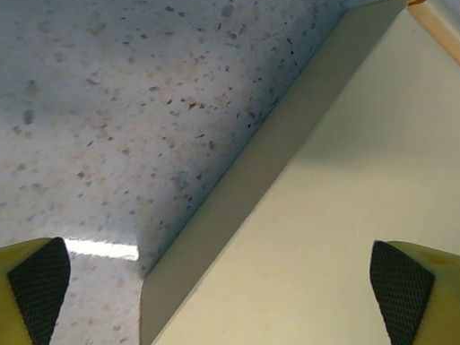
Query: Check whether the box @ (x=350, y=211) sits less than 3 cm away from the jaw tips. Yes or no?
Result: no
